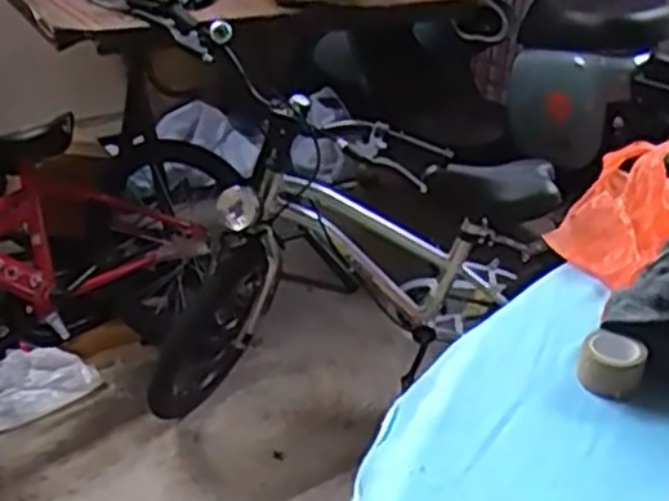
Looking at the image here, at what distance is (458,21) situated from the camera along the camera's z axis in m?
2.577

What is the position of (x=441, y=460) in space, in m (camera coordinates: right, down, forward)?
(0.059, 0.116, 0.478)

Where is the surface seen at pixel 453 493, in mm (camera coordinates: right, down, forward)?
(63, 129, 457)

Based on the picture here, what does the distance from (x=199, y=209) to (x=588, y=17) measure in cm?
138.5

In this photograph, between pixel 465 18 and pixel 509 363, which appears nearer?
pixel 509 363

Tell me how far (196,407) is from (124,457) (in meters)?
0.196

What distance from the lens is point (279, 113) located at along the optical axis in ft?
4.753

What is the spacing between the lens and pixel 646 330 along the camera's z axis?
53.1 centimetres

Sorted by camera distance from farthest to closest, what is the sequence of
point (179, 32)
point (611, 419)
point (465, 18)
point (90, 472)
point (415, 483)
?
point (465, 18)
point (90, 472)
point (179, 32)
point (611, 419)
point (415, 483)

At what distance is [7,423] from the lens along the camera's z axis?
1.837 m

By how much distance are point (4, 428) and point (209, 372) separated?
0.447 meters

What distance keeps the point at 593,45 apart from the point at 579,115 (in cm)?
21.2

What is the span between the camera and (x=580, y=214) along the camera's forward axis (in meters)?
0.700

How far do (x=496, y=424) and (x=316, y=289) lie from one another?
1.866 meters

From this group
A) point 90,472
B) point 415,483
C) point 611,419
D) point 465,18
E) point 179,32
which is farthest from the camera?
point 465,18

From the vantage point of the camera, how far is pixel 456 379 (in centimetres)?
54.4

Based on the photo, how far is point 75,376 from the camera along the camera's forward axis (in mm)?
1917

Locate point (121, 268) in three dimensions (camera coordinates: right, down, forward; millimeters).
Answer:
(-454, 38, 1835)

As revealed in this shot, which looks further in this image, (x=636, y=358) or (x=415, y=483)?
(x=636, y=358)

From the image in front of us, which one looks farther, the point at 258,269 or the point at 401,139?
the point at 258,269

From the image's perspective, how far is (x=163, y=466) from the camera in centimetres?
168.7

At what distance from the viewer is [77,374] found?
1923 millimetres

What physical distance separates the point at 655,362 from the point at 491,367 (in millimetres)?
98
